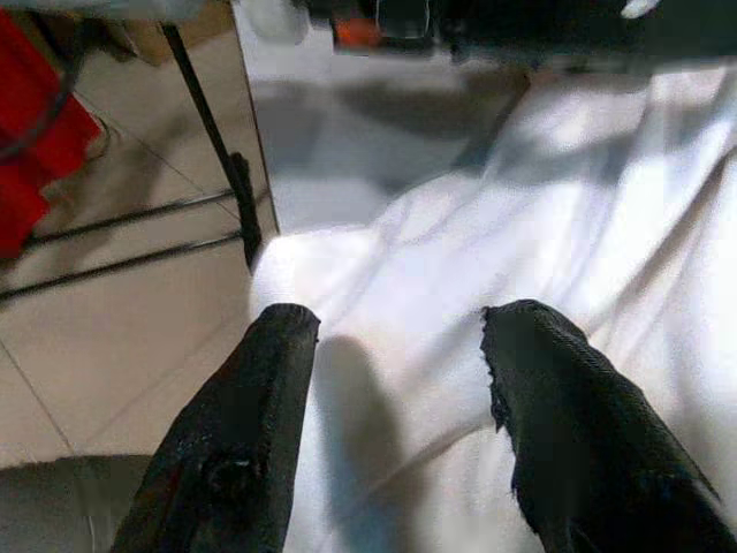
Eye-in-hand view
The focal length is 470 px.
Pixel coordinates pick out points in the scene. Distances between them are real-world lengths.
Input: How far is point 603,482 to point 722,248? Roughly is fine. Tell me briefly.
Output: approx 3in
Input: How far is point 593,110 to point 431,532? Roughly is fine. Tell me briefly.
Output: approx 5in
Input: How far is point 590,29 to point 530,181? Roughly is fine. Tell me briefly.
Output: approx 2in
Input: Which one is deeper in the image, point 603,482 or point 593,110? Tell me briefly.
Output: Point 593,110 is more distant.
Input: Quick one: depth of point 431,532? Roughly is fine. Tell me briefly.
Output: Looks like 4in.
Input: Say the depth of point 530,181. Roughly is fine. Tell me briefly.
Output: It's 5in away.
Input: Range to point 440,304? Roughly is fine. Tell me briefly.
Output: Its depth is about 5in.
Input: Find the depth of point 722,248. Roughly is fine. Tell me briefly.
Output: Estimated at 4in.
